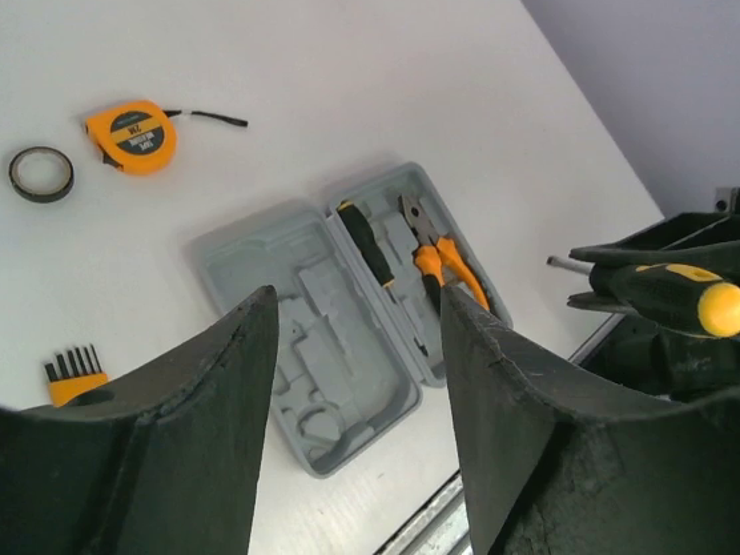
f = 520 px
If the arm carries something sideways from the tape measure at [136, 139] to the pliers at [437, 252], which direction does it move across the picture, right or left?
Right
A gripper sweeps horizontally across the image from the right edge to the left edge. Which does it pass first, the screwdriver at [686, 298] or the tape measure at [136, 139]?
The screwdriver
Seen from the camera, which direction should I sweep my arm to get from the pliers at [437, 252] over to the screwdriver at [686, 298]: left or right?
Right
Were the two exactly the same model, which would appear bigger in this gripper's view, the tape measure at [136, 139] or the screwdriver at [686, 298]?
The screwdriver
